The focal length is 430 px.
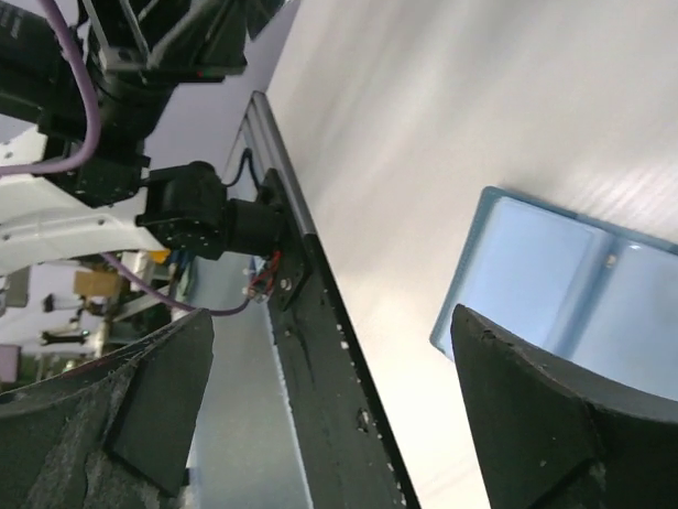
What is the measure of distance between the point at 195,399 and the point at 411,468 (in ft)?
0.67

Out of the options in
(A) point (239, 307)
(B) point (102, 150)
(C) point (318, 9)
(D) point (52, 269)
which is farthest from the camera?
(D) point (52, 269)

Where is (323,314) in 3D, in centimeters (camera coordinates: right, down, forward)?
(-1.5, 5.7, 41.1)

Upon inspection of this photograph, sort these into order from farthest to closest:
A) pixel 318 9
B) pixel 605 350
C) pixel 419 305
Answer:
1. pixel 318 9
2. pixel 419 305
3. pixel 605 350

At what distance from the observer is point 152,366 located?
0.10 metres

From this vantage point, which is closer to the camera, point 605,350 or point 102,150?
point 605,350

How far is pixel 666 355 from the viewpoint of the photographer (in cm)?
16.0

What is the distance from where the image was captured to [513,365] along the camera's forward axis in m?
0.10

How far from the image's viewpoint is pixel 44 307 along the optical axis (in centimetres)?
266.3

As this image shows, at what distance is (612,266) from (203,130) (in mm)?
694

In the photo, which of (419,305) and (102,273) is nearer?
(419,305)

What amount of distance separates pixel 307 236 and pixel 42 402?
388 millimetres

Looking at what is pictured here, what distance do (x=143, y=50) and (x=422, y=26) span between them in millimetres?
216

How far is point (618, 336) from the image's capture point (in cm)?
17.6

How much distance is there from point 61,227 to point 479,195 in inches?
14.92

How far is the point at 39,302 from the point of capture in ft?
8.69

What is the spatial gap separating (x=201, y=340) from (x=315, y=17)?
0.51 metres

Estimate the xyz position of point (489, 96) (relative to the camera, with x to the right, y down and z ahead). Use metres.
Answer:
(0.094, -0.099, 0.268)

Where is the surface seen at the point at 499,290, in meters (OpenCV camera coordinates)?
(0.087, 0.019, 0.232)

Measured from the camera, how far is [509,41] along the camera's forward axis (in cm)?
26.0

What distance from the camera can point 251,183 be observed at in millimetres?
655

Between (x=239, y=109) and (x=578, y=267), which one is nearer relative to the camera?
(x=578, y=267)

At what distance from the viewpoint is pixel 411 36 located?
0.35 meters
